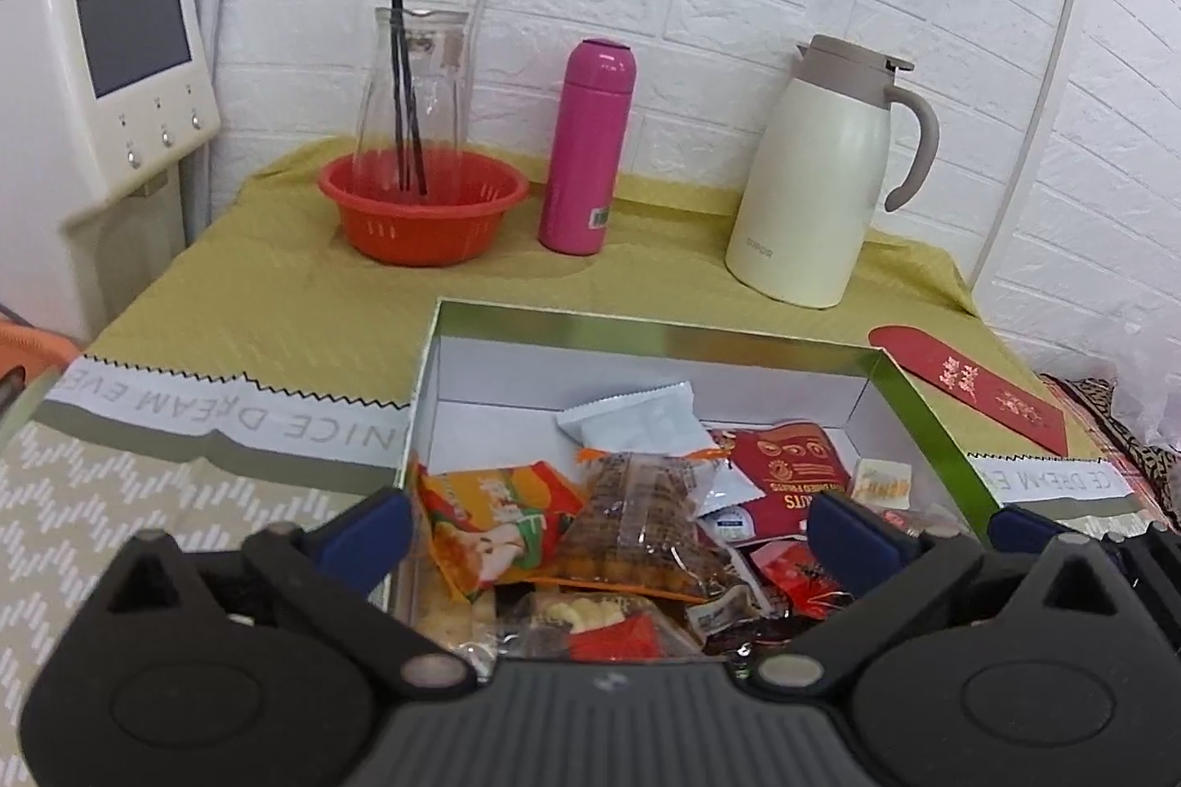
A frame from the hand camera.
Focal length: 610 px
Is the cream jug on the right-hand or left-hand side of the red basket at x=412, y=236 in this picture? right
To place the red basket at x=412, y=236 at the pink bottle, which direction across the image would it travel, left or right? right
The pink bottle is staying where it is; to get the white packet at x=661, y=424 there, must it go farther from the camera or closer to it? farther
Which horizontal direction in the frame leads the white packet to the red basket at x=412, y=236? left
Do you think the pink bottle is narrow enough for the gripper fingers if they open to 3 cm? no
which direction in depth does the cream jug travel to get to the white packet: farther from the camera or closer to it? closer
